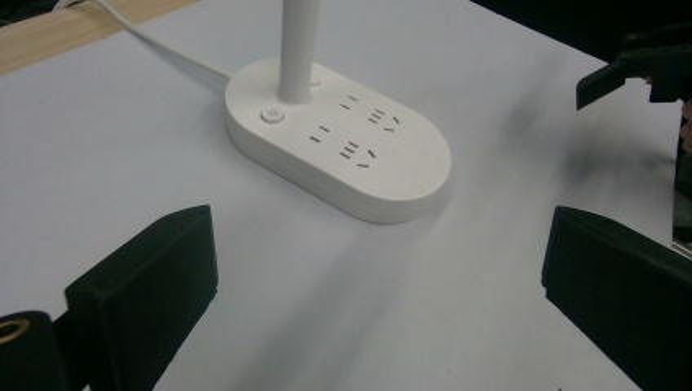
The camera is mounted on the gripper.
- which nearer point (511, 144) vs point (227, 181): point (227, 181)
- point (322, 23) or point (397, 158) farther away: point (322, 23)
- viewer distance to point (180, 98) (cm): 28.9
